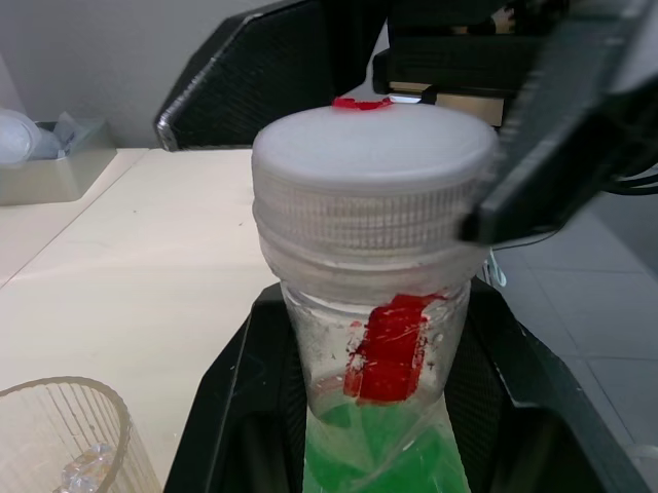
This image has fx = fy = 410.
Pixel 120,184 lies at roughly 52.3 cm from the camera.
Pixel 439,31 and pixel 404,415 are 8.5 cm apart.
The z-distance from the camera to pixel 404,415 is 6.9 cm.
The estimated depth of pixel 440,279 from the camera is 5.5 cm.
